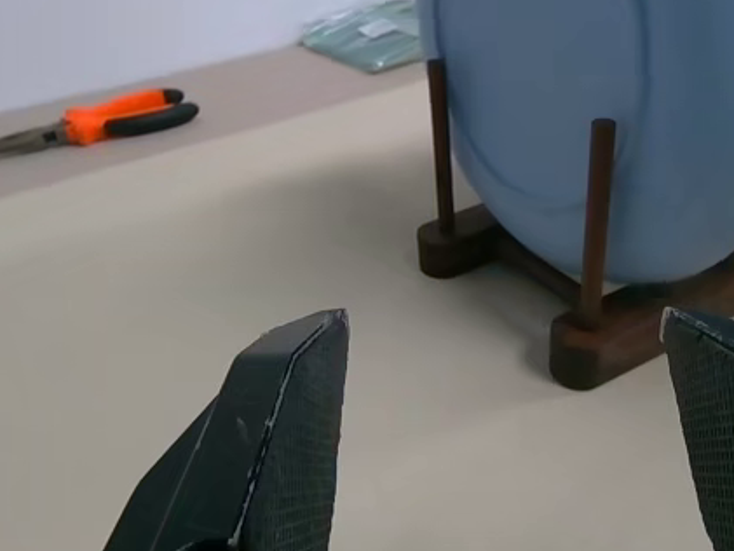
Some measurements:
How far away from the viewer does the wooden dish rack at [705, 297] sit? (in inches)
9.6 inches

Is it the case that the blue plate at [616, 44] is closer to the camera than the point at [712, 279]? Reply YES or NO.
YES

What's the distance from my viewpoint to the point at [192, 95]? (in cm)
58.6 centimetres

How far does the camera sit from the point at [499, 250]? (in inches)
12.1 inches

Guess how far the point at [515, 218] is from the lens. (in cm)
27.0 centimetres

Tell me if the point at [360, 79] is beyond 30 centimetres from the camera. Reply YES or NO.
YES

